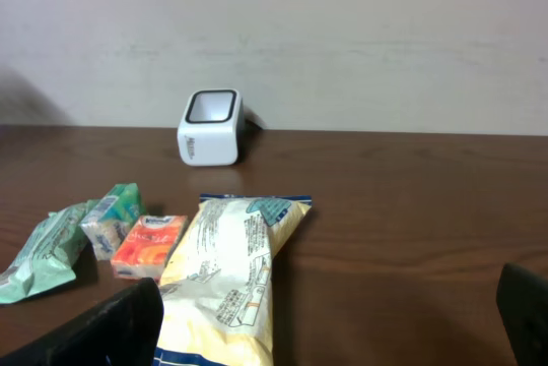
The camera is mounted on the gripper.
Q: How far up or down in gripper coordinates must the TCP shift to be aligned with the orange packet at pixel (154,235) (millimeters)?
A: down by 115 millimeters
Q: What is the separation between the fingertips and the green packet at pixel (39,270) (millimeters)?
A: 323 millimeters
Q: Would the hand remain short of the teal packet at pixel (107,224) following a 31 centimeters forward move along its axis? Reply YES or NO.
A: NO
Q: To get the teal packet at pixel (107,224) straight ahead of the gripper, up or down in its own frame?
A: down
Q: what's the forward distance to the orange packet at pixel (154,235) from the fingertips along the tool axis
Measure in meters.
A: 0.204 meters
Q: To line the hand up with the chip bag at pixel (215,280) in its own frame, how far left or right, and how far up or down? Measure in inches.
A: left by 3.4 inches, down by 4.4 inches
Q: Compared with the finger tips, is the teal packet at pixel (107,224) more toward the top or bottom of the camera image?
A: top
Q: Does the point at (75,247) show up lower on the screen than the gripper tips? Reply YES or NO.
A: NO
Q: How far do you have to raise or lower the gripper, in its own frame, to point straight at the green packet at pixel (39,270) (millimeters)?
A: down by 122 millimeters
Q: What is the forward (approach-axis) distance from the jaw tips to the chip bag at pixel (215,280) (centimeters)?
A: 13.5 centimeters
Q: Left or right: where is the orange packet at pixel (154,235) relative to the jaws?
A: left
